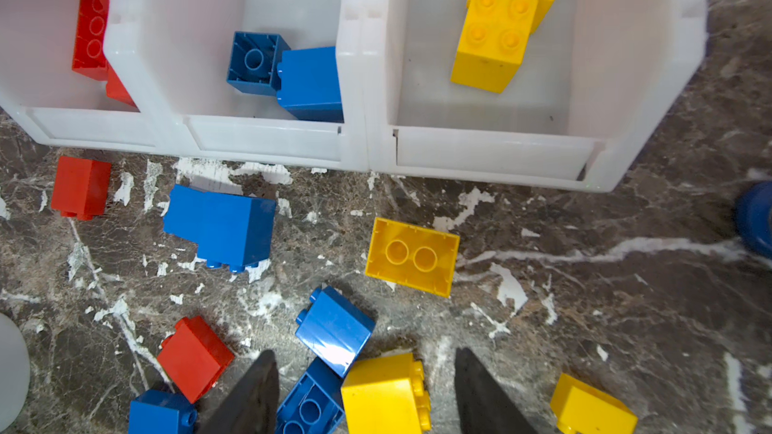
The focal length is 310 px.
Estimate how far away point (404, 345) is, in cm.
19.5
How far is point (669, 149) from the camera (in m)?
0.17
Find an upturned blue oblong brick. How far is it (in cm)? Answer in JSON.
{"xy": [306, 416], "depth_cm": 18.3}
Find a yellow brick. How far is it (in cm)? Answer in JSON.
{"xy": [384, 402], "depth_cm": 16.5}
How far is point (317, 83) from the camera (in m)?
0.18
